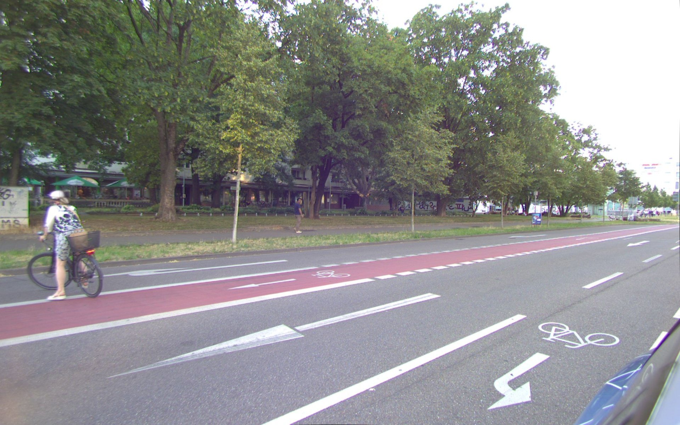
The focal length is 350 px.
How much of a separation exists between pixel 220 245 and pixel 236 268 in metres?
3.71

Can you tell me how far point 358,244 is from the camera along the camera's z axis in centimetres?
1423

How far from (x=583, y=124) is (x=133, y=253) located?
6235cm

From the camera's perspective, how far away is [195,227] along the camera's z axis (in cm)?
1629

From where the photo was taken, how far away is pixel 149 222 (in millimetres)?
16547

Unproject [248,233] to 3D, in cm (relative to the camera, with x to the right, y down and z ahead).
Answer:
(-394, 111, 1596)

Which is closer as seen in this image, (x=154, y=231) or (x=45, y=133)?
(x=45, y=133)

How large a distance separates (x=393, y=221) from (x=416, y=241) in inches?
365

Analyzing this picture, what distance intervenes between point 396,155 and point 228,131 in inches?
356

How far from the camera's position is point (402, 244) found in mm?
14908

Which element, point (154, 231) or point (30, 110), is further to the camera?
point (154, 231)

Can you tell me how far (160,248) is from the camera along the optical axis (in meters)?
11.0

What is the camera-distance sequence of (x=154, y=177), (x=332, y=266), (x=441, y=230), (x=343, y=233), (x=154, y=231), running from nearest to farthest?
(x=332, y=266) < (x=154, y=231) < (x=343, y=233) < (x=441, y=230) < (x=154, y=177)

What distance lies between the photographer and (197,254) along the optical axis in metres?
10.1

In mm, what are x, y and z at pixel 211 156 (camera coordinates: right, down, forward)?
(-4189, -1700, 11865)

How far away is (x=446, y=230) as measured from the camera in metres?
21.6

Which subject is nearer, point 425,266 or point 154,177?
point 425,266

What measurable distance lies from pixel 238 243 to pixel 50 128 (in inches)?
264

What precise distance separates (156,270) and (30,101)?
6.64m

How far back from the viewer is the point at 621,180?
141ft

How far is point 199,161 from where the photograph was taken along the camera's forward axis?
1263 cm

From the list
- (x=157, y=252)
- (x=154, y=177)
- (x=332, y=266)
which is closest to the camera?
(x=332, y=266)

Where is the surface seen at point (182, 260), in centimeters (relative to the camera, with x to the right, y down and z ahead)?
(-428, 140, 985)
